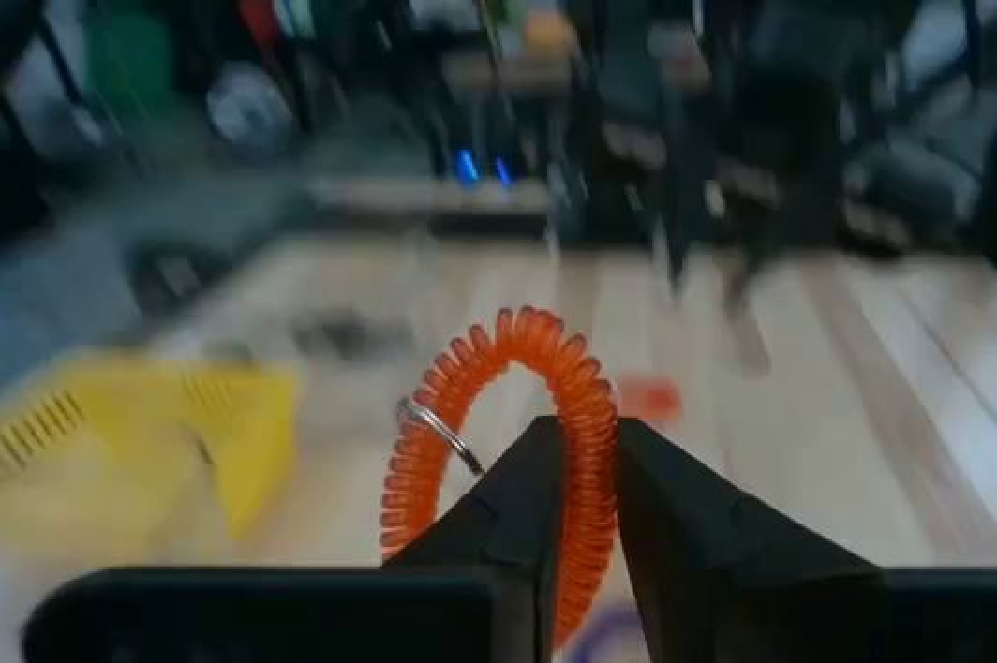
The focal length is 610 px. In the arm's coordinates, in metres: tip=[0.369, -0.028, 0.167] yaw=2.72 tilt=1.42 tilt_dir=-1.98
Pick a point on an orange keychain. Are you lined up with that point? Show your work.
Orange keychain: pixel (587, 441)
Going straight down, the gripper lands at: (592, 448)
Error right in the picture: about -0.001 m
Error up in the picture: about -0.006 m
Picture right, in the arm's axes = (cos(yaw), sin(yaw)) = (cos(2.72), sin(2.72)) = (-0.912, 0.409)
Picture up, in the arm's axes = (-sin(yaw), cos(yaw)) = (-0.409, -0.912)
Move = error right * picture right + error up * picture up = -0.001 * (-0.912, 0.409) + (-0.006) * (-0.409, -0.912) = (0.003, 0.005) m
Target = tip + move = (0.369, -0.028) + (0.003, 0.005) = (0.372, -0.023) m
Distance to move = sqrt(0.003^2 + 0.005^2) = 0.006 m
Lined up (within 0.02 m)? 0.006 < 0.02, so yes
